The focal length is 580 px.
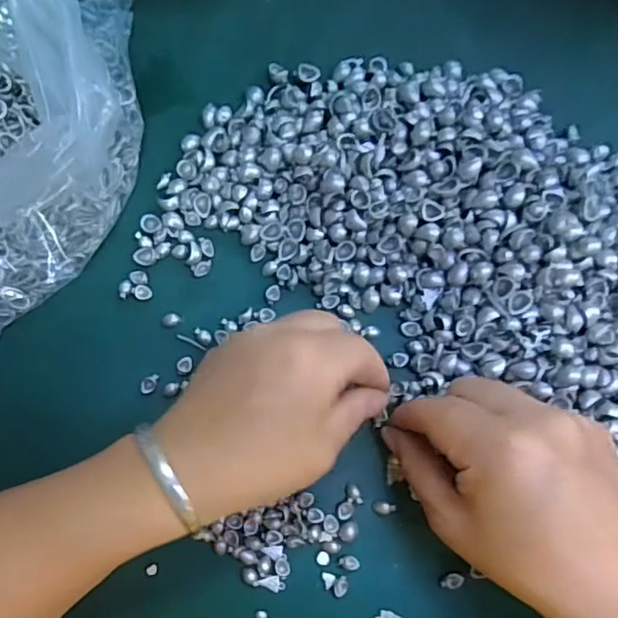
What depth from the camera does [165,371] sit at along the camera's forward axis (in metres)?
0.301

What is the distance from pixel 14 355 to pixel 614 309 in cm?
30.6

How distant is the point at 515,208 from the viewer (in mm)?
327

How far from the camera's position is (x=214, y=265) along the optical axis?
0.320 metres

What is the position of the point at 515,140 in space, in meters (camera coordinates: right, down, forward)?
(0.098, -0.079, 0.342)

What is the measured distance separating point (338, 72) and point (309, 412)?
0.679 feet

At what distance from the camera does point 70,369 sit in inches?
11.67

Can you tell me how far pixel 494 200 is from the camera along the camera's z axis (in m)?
0.326

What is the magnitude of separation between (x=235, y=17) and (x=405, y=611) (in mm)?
340

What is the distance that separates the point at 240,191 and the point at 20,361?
15.1 centimetres

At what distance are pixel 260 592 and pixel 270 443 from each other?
0.111 meters

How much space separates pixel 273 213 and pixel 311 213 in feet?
0.067

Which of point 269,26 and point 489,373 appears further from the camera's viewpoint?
point 269,26

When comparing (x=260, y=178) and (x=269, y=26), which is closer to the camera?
(x=260, y=178)

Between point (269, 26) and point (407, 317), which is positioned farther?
point (269, 26)

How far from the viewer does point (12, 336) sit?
0.966ft

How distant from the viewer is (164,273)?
314 mm

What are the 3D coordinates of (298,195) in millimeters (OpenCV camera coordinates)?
(-9, -57, 330)

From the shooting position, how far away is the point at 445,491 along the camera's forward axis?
0.263 metres

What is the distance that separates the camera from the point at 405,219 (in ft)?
1.071

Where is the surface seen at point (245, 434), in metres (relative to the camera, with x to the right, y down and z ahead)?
(-0.025, 0.049, 0.220)
